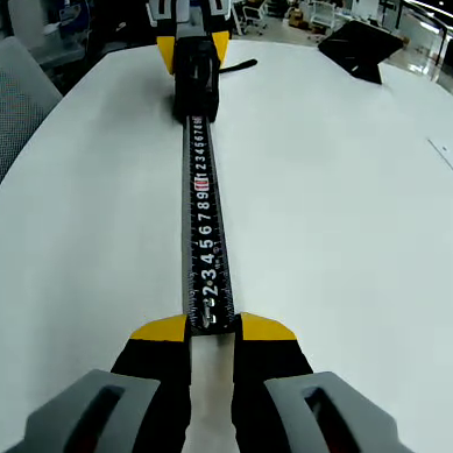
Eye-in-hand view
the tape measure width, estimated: 2.6 cm
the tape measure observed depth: 13.2 cm
